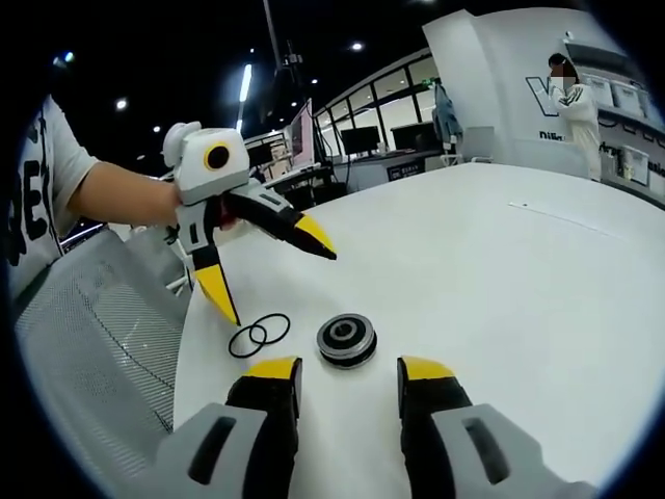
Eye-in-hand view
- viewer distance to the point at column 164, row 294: 25.5 cm.
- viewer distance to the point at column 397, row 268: 24.2 cm.
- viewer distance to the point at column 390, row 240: 31.3 cm.
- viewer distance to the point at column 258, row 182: 22.1 cm.
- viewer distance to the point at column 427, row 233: 30.3 cm.
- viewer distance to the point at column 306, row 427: 10.3 cm.
